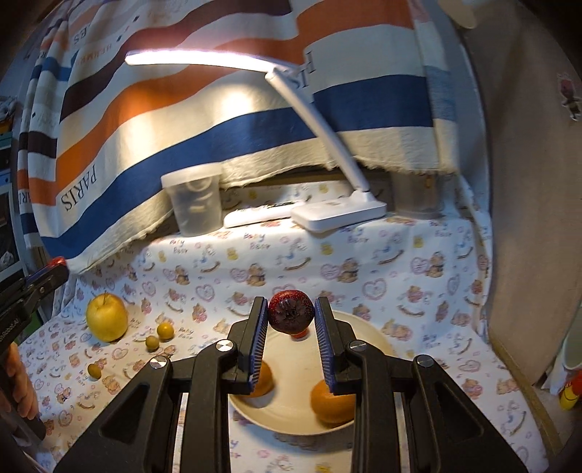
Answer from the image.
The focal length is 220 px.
i need the depth for the point at 203,351
(in inches) Digits only. -> 2.9
Find the distance between the point at 188,95 and the point at 303,364. (in inches) Digits only. -> 17.9
distance the point at 203,351 and the point at 390,414
(in inches) Digits only. -> 2.6
Tell me which of the point at 188,95 and the point at 274,409 is more distant from the lens. -> point at 188,95
Determine whether the point at 350,76 is positioned at a distance of less than 17 in from the camera. -> Yes.
Where along the depth axis is the point at 390,414, counting from the camera? (in inches) Digits only. -> 1.7
From the camera, how far is the point at 303,364? (in inches) Digits only. -> 9.5
